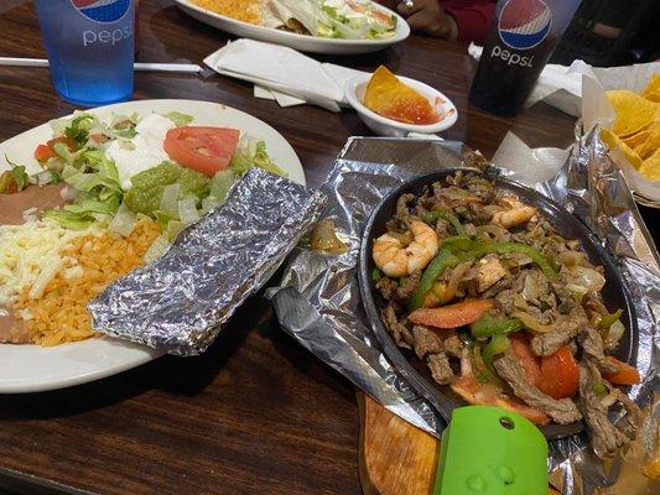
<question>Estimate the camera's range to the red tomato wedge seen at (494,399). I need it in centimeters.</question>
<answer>52.4 centimeters</answer>
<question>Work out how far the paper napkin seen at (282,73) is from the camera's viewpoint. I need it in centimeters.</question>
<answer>81.7 centimeters</answer>
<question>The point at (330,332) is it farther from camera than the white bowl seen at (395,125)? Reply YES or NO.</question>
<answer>NO</answer>
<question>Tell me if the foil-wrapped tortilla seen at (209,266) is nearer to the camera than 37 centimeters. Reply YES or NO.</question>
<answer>NO</answer>
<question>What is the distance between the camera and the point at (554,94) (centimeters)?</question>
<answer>88.0 centimeters</answer>
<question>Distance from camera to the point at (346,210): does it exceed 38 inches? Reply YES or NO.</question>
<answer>NO</answer>
